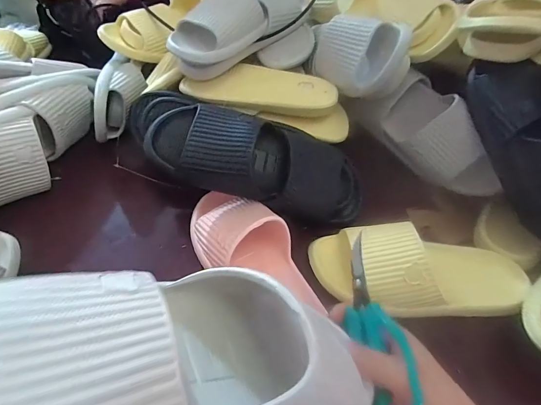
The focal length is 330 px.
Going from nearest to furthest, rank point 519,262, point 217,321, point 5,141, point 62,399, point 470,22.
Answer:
point 62,399 → point 217,321 → point 5,141 → point 470,22 → point 519,262

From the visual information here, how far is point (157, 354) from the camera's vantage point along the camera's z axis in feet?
0.488

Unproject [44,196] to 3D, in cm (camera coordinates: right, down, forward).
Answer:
(-36.1, -1.0, 48.9)

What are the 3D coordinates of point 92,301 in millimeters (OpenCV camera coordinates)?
(-87, 48, 156)

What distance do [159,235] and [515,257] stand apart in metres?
0.479

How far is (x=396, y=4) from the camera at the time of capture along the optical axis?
52.0 centimetres

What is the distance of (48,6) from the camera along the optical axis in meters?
0.714

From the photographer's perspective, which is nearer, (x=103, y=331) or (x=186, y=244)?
(x=103, y=331)

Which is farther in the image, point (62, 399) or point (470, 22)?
point (470, 22)

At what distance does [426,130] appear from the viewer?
0.495 metres

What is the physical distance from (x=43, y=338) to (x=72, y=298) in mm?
21

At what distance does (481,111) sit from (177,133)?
41.0 centimetres

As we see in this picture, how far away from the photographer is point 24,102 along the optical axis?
16.02 inches

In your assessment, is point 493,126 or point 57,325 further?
point 493,126

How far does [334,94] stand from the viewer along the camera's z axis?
1.642ft

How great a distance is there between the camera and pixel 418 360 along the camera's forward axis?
0.279 m

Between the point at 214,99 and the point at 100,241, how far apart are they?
272 millimetres

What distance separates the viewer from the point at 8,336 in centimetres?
12.7

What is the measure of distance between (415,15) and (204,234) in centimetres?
46.3

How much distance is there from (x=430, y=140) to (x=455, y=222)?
12.2 centimetres

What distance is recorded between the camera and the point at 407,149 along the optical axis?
52.3 cm

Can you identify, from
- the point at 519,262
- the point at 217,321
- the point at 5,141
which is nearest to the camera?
the point at 217,321

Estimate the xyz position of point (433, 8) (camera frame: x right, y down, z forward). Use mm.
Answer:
(245, -296, 494)
